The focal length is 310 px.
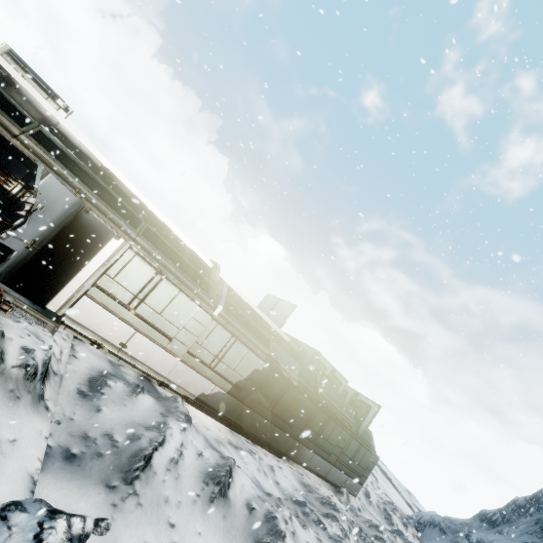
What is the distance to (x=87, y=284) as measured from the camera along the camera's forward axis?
858 centimetres

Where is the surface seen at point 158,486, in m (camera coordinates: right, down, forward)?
(-2.16, 4.11, 5.73)

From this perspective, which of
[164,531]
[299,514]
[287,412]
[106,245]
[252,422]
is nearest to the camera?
[164,531]

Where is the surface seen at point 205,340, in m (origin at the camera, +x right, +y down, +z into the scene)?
(-2.31, 2.43, 10.67)

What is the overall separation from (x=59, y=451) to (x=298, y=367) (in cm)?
1092

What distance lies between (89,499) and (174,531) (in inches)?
65.9

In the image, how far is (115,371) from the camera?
8392 mm

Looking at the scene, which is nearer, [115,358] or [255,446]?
[115,358]

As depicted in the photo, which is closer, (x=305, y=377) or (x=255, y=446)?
(x=255, y=446)

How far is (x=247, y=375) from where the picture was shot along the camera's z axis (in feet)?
39.0

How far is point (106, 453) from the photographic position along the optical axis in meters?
5.54

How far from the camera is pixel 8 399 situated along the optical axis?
4.84 metres

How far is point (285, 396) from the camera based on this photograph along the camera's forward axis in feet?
43.1

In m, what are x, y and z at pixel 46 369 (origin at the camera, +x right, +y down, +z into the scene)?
(-4.22, 1.85, 5.65)

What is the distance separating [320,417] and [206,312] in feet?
26.9

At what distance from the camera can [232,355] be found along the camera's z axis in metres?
11.4

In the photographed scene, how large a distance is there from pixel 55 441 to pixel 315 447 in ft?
41.0

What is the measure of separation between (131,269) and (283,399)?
8.25 meters

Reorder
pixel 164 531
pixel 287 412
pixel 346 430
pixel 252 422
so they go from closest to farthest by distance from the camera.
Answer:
pixel 164 531, pixel 252 422, pixel 287 412, pixel 346 430

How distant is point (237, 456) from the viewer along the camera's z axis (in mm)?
9507

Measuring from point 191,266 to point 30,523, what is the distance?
26.9 ft

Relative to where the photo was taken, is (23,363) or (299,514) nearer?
(23,363)

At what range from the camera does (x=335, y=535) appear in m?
9.57
